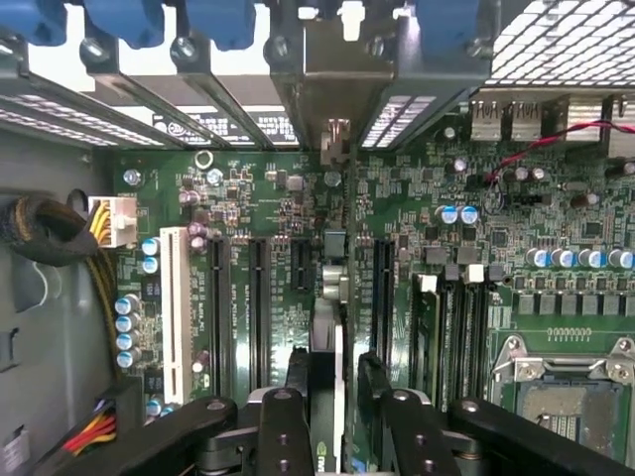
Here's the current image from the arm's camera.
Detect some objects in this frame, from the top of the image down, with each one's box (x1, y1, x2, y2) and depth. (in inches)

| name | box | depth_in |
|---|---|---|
| green motherboard | [113, 143, 635, 464] | 7.7 |
| black cable bundle | [0, 195, 121, 378] | 5.5 |
| white power connector | [88, 196, 138, 248] | 7.2 |
| black power connector | [96, 377, 145, 436] | 7.4 |

